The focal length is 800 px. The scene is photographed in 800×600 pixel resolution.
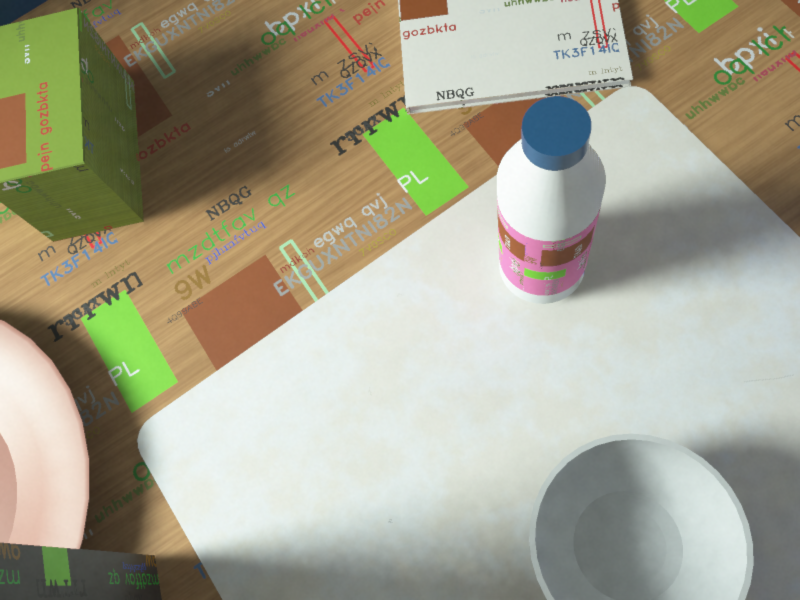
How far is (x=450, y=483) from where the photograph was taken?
45.8cm

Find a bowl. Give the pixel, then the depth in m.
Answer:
(639,525), 0.434 m

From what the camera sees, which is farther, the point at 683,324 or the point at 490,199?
the point at 490,199

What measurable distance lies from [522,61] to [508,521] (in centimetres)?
29.9

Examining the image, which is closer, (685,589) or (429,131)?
(685,589)

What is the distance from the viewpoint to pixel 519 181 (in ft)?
1.23

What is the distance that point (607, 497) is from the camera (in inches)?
17.32

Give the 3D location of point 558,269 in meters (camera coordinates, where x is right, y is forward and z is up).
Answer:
(0.086, 0.435, 0.017)

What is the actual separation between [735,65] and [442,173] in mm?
206

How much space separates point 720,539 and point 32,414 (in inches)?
15.91

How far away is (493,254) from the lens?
0.50 meters

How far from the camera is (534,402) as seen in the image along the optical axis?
0.47 meters

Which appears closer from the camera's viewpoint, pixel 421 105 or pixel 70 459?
pixel 70 459

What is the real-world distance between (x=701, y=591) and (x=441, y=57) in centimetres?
36.7

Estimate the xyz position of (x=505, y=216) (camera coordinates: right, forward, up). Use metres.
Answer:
(0.053, 0.401, 0.042)

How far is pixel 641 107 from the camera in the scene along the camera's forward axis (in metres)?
0.52

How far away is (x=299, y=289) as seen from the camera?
511mm

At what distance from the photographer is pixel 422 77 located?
21.36 inches
